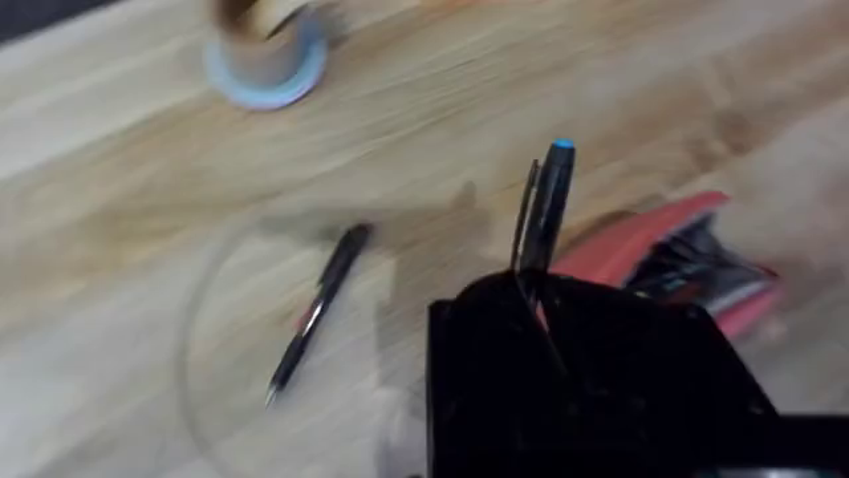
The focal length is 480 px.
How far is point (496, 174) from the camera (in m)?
0.38
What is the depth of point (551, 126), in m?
0.39
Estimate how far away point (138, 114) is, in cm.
35.2
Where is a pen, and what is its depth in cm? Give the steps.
Pixel: (352, 243)
Edges: (268, 392), (363, 223)
Size in pixels = √((363 - 268)² + (392 - 223)²) = 194 px
Physical size ≈ 13.7 cm
Distance = focal length × physical size / size in pixels = 480 × 13.7 / 194 = 33.9 cm
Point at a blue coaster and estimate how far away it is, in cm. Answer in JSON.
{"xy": [258, 98], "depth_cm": 35.1}
